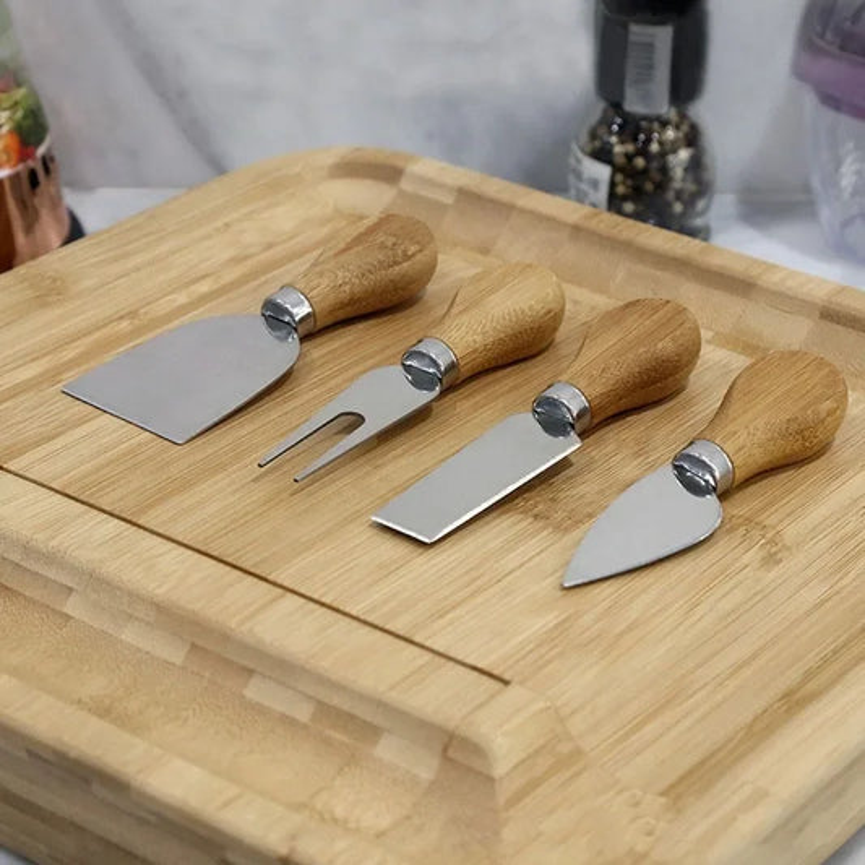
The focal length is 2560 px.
Q1. Estimate depth: the fork prong seen at (309, 429). [cm] A rough figure will do. Reply in plain English.
A1. The estimated depth of the fork prong seen at (309, 429) from the camera is 70 cm.

Q2. Tell me how far into the scene the stainless steel blade seen at (190, 374) sits, measured from the camera. [cm] A rough figure will do. Reply in plain English.
A2. The z-distance from the camera to the stainless steel blade seen at (190, 374) is 73 cm.

Q3. Please report the distance between the lens and point (809, 598). [cm] A rough figure will do. Reply in plain English.
A3. The estimated depth of point (809, 598) from the camera is 65 cm.

